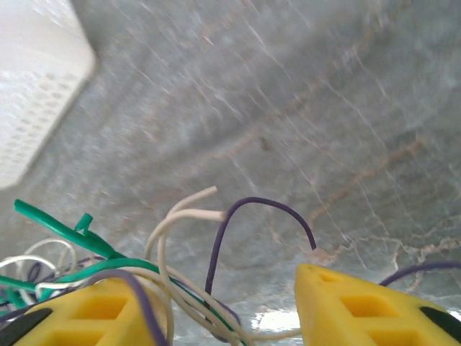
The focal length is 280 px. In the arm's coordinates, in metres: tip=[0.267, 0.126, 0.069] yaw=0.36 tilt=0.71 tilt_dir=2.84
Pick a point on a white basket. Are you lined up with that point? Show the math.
White basket: at (47, 57)
Where the gripper would land if lowered straight down: (299, 237)
Offset right in the picture ~ -0.154 m
Offset up in the picture ~ 0.106 m
Picture right, in the arm's axes = (cos(yaw), sin(yaw)) = (cos(0.36), sin(0.36)) = (0.936, 0.352)
Picture up, in the arm's axes = (-sin(yaw), cos(yaw)) = (-0.352, 0.936)
Move = offset right * picture right + offset up * picture up = -0.154 * (0.936, 0.352) + 0.106 * (-0.352, 0.936) = (-0.181, 0.045) m
New position = tip + move = (0.267, 0.126) + (-0.181, 0.045) = (0.086, 0.171) m
Distance to move = sqrt((-0.181)**2 + 0.045**2) = 0.187 m
Lined up (within 0.02 m)? 0.187 >= 0.02, so no
